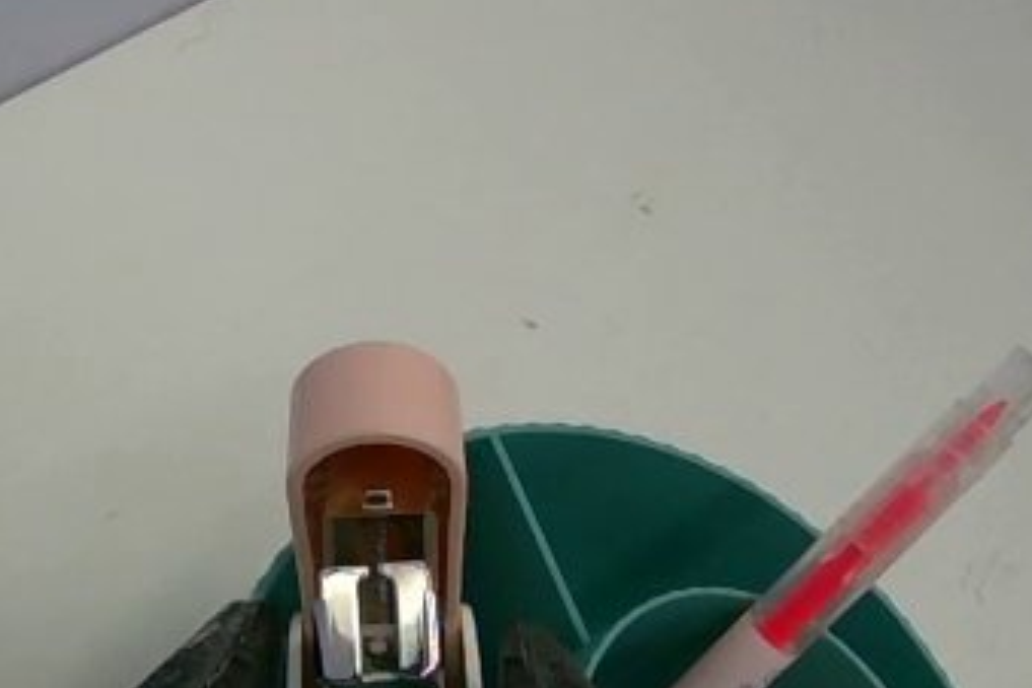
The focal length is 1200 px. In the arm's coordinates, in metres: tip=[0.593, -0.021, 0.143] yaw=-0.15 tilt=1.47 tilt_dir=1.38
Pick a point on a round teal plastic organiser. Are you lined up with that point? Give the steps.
Round teal plastic organiser: pixel (613, 540)
Spot straight below the gripper: (386, 646)
Error right in the picture ≈ 0.062 m
Error up in the picture ≈ 0.058 m
Picture right, in the arm's axes = (cos(yaw), sin(yaw)) = (cos(-0.15), sin(-0.15)) = (0.989, -0.149)
Picture up, in the arm's axes = (-sin(yaw), cos(yaw)) = (0.149, 0.989)
Move = error right × picture right + error up × picture up = 0.062 × (0.989, -0.149) + 0.058 × (0.149, 0.989) = (0.070, 0.048) m
Target = tip + move = (0.593, -0.021) + (0.070, 0.048) = (0.663, 0.027) m
Length of the move = √(0.070² + 0.048²) = 0.085 m
Lined up (within 0.02 m)? 0.085 ≥ 0.02, so no
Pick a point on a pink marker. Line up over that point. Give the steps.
Pink marker: pixel (893, 516)
Spot straight below the gripper: (386, 646)
Error right in the picture ≈ 0.066 m
Error up in the picture ≈ 0.023 m
Picture right, in the arm's axes = (cos(yaw), sin(yaw)) = (cos(-0.15), sin(-0.15)) = (0.989, -0.149)
Picture up, in the arm's axes = (-sin(yaw), cos(yaw)) = (0.149, 0.989)
Move = error right × picture right + error up × picture up = 0.066 × (0.989, -0.149) + 0.023 × (0.149, 0.989) = (0.069, 0.013) m
Target = tip + move = (0.593, -0.021) + (0.069, 0.013) = (0.662, -0.008) m
Length of the move = √(0.069² + 0.013²) = 0.070 m
Lined up before the move (within 0.02 m)? 0.070 ≥ 0.02, so no
